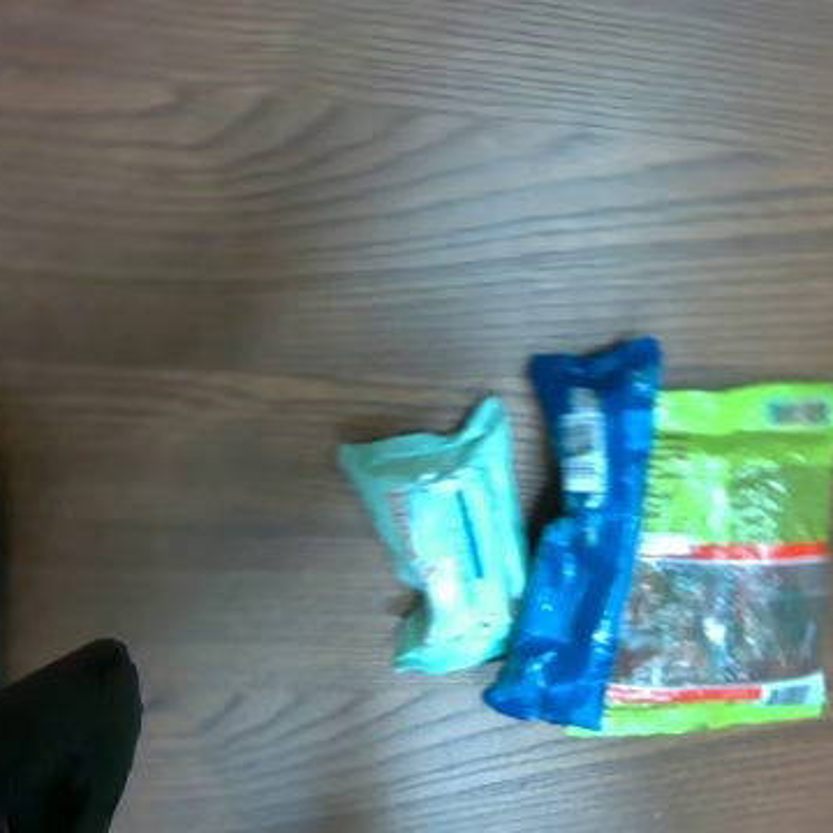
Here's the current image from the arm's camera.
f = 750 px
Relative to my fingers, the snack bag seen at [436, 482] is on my left.
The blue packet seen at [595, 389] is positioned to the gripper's right.
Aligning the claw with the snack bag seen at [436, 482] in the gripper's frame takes 3.8 cm left and 9.9 cm down.
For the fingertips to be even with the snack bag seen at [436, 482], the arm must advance 21.5 cm.
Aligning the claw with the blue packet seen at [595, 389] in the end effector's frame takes 3.3 cm right and 6.6 cm down.
